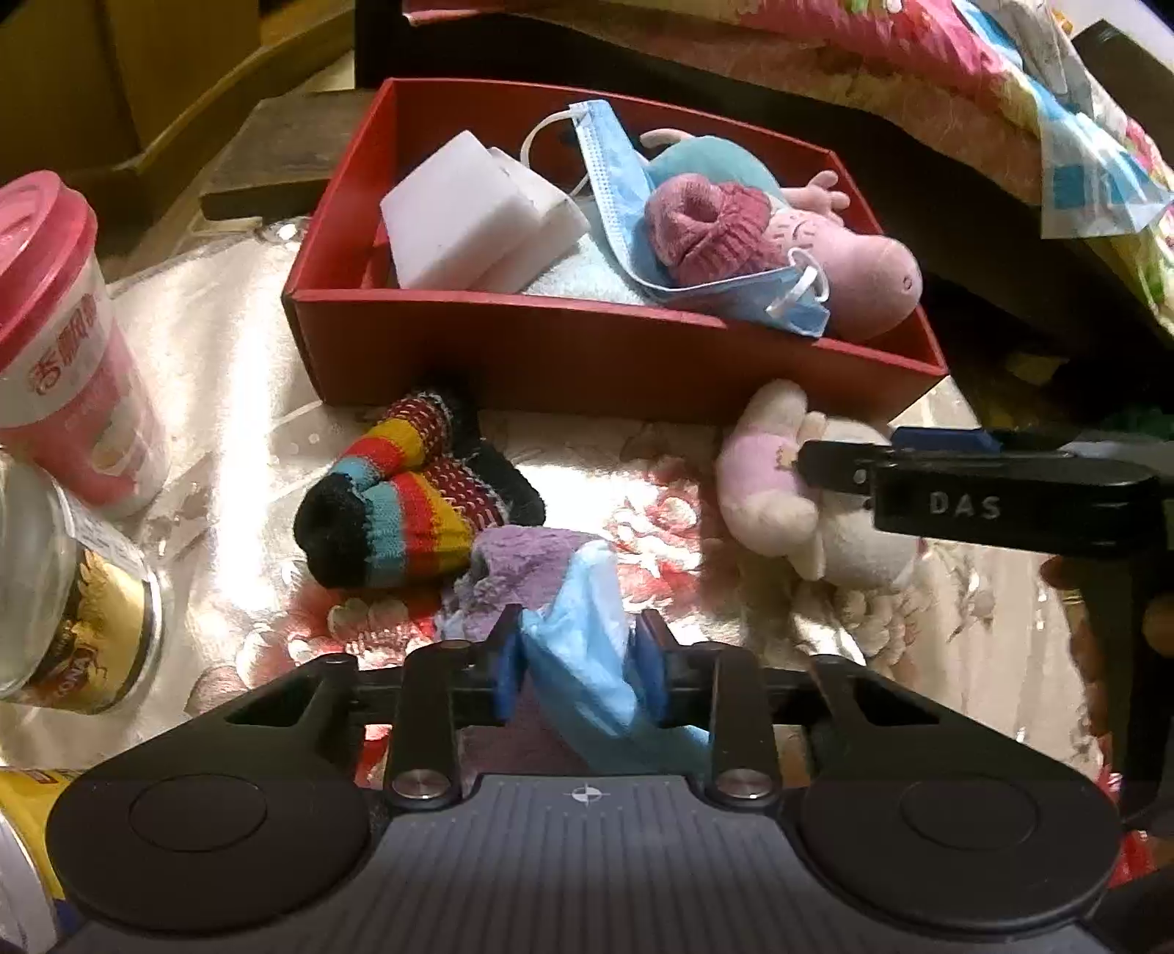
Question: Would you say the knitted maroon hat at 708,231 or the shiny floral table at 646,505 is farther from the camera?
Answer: The shiny floral table.

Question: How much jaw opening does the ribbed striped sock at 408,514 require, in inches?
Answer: 2.2 inches.

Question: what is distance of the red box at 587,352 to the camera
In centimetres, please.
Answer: 20.1 centimetres.

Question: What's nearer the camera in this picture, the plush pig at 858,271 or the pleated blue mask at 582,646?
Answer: The pleated blue mask.

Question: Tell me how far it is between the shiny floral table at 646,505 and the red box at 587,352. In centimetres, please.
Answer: 7.2 centimetres.

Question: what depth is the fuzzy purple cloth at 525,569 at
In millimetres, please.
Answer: 168 millimetres.

